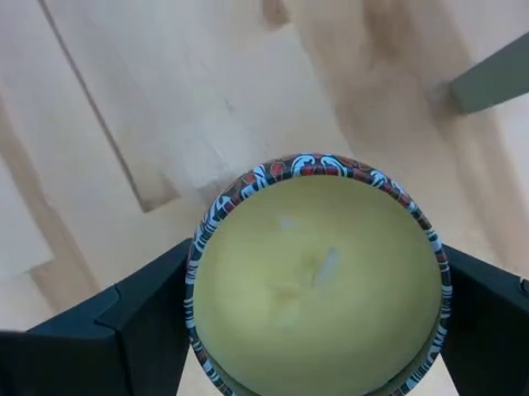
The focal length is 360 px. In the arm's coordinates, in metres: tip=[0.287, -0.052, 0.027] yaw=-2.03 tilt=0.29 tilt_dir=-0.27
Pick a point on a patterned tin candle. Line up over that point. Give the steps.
Patterned tin candle: at (320, 282)
Going straight down, the gripper lands at: (315, 257)
Error right in the picture ≈ 0.000 m
Error up in the picture ≈ -0.001 m
Picture right, in the arm's axes = (cos(yaw), sin(yaw)) = (cos(-2.03), sin(-2.03)) = (-0.443, -0.896)
Picture up, in the arm's axes = (-sin(yaw), cos(yaw)) = (0.896, -0.443)
Move = error right · picture right + error up · picture up = 0.000 · (-0.443, -0.896) + (-0.001) · (0.896, -0.443) = (-0.001, 0.000) m
Goal = tip + move = (0.287, -0.052) + (-0.001, 0.000) = (0.286, -0.052) m
Distance to move = √((-0.001)² + 0.000²) = 0.001 m
Lined up already (within 0.02 m)? 0.001 < 0.02, so yes
